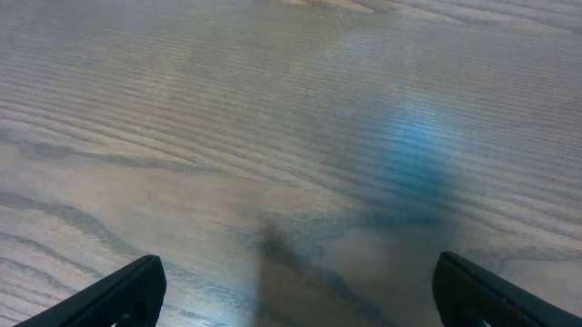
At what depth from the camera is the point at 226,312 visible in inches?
6.41

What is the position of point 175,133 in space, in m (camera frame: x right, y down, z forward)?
(-0.087, -0.023, 0.218)

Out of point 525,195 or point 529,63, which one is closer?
point 525,195

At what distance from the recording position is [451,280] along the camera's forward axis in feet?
0.263

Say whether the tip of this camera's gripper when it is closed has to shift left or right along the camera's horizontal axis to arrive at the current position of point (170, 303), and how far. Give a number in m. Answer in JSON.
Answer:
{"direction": "left", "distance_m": 0.069}

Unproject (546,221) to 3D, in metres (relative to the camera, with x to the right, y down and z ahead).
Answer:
(0.150, 0.034, 0.173)

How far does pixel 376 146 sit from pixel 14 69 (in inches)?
12.52

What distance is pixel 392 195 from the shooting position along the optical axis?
186mm

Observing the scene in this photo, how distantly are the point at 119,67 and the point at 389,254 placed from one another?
258 mm

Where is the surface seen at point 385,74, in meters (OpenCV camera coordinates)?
(0.072, -0.070, 0.230)

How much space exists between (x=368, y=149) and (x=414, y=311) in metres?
0.100

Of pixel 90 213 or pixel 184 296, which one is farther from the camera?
pixel 90 213

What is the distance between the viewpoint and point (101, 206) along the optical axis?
0.642 feet

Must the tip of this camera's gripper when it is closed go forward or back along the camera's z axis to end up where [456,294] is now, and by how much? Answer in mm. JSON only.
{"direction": "back", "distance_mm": 17}

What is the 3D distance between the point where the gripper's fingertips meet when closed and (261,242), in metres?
0.086

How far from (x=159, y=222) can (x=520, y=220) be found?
0.222m

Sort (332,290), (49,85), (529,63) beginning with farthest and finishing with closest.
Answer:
(49,85) > (529,63) > (332,290)

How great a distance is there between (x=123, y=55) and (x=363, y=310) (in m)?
0.275

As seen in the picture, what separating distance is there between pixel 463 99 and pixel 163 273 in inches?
8.72

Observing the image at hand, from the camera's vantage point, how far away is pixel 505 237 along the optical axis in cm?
17.0

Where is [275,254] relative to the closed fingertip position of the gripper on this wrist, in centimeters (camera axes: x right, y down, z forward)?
(-1.0, 2.0, 8.0)

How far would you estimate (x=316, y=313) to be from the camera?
160 millimetres

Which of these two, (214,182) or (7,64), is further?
(7,64)

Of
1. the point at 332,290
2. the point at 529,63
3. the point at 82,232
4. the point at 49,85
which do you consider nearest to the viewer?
the point at 332,290

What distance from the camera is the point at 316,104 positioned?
221mm

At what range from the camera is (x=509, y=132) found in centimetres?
20.0

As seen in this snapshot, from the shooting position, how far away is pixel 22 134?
226 millimetres
